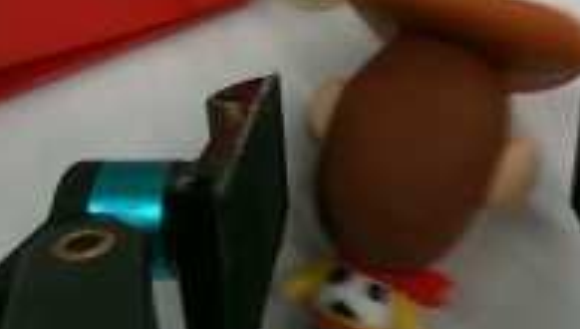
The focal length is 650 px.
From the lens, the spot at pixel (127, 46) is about 120 millimetres away.
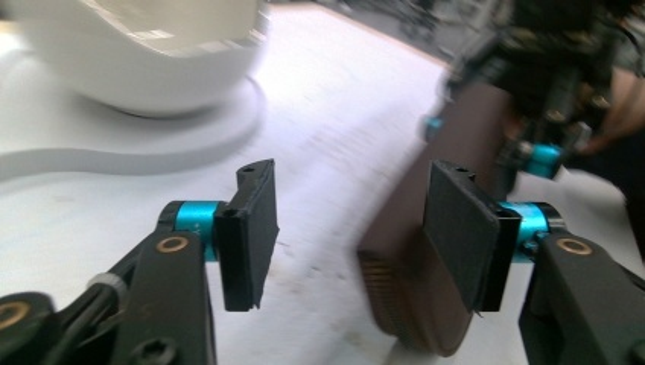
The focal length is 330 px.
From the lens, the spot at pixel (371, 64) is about 444 millimetres away.
